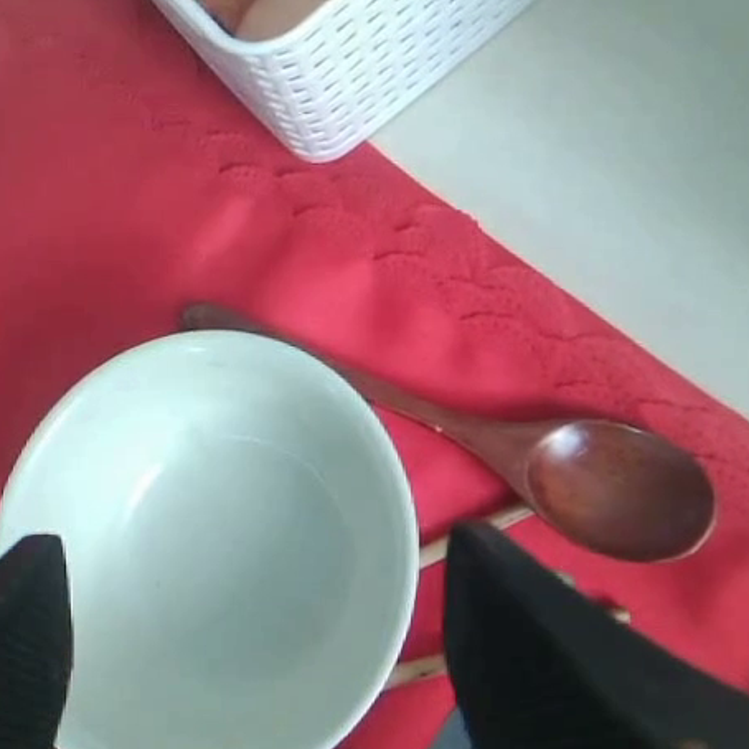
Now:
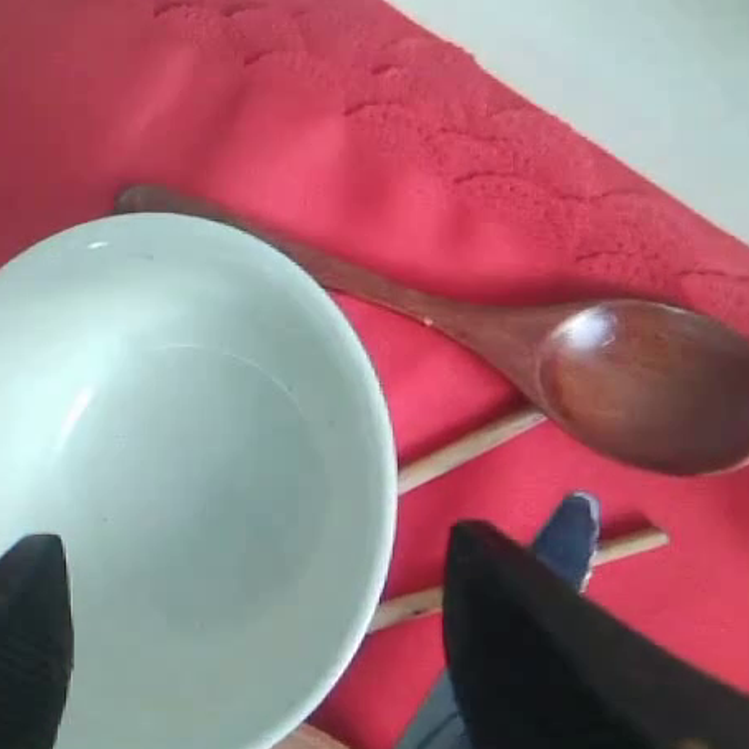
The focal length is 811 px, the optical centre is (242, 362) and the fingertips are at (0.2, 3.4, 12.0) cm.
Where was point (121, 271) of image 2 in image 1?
[193, 375]
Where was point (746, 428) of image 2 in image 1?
[689, 525]
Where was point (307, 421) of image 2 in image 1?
[339, 505]
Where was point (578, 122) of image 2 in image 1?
[558, 280]
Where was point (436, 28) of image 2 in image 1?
[448, 199]
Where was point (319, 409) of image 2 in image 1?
[349, 496]
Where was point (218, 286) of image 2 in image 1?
[274, 390]
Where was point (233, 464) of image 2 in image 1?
[273, 540]
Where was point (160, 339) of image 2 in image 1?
[220, 431]
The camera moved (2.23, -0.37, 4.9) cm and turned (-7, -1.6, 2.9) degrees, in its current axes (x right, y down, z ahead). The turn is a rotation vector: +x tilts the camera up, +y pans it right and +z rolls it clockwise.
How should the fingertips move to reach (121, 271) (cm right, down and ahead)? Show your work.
Same point in image 1: (193, 375)
Lens distortion: small
Corrected for the turn = (193, 375) rotated by (7, 1.6, -2.9) degrees = (214, 278)
Shift in x = 214 - 121 = 93 px
Pixels from centre = 214 - 242 = -28 px
Depth = (focal length · move right - pixels from centre · move ahead) / shift = (811 · 2.23 - (-28) · 4.9) / 93 = (1808.53 - (-137.2)) / 93 = 1945.73 / 93 = 20.9 cm
Right of the camera = (x - centre x) · depth / focal length = (121 - 242) · 20.9 / 811 = -3.1 cm
Down from the camera = (y - centre y) · depth / focal length = (271 - 362) · 20.9 / 811 = -2.3 cm
Offset = (right, down, depth) - fingertips = (-3.1, -2.3, 20.9) - (0.2, 3.4, 12.0) = (-3.3, -5.7, 8.9) cm
Between the fingers? no
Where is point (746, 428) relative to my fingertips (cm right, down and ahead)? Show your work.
Same point in image 1: (689, 525)
Lens distortion: small
Corrected for the turn = (689, 525) rotated by (7, 1.6, -2.9) degrees = (717, 402)
Shift in x = 717 - 746 = -29 px
Pixels from centre = 717 - 242 = 475 px
Depth = (focal length · move right - pixels from centre · move ahead) / shift = (811 · 2.23 - 475 · 4.9) / (-29) = (1808.53 - 2327.5) / (-29) = -518.97 / (-29) = 17.9 cm
Right of the camera = (x - centre x) · depth / focal length = (746 - 242) · 17.9 / 811 = 11.1 cm
Down from the camera = (y - centre y) · depth / focal length = (428 - 362) · 17.9 / 811 = 1.5 cm
Offset = (right, down, depth) - fingertips = (11.1, 1.5, 17.9) - (0.2, 3.4, 12.0) = (10.9, -1.9, 5.9) cm
Between the fingers? no
